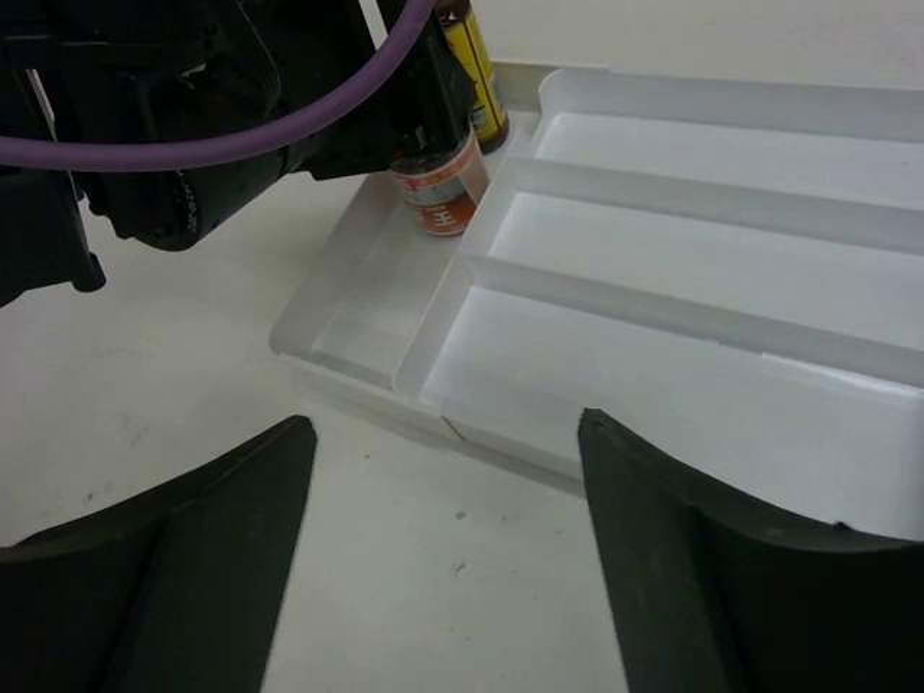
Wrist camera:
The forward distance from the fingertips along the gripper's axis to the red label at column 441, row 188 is 228 mm.
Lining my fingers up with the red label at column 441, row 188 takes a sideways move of 8 mm to the left.
